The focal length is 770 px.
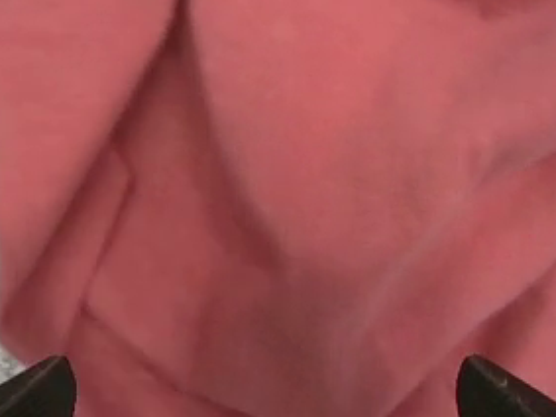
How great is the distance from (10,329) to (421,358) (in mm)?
97

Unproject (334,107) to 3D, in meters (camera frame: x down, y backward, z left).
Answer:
(-0.024, -0.186, -0.013)

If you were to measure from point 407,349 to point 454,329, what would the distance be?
0.012 metres

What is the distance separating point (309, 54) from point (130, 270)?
73 millimetres

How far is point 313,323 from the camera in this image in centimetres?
17.6

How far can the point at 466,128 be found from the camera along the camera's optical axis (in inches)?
6.44

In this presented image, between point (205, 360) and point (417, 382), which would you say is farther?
point (205, 360)

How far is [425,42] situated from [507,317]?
7.7 cm

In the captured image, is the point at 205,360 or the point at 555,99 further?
the point at 205,360

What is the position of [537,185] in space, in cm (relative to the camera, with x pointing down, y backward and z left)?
(-0.5, -18.2, -6.1)

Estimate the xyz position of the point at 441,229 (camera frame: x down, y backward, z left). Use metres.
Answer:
(0.005, -0.168, -0.035)

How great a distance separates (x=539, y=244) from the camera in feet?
0.602

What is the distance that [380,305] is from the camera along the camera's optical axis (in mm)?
171

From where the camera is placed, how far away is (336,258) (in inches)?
6.60

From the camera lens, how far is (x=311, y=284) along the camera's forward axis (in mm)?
172

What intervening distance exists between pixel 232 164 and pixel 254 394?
5.8 cm

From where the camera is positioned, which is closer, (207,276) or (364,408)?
(364,408)

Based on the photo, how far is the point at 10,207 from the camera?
173mm

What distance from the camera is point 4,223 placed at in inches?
6.80

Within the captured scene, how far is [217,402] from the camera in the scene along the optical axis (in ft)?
0.698

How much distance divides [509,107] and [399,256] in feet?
0.126
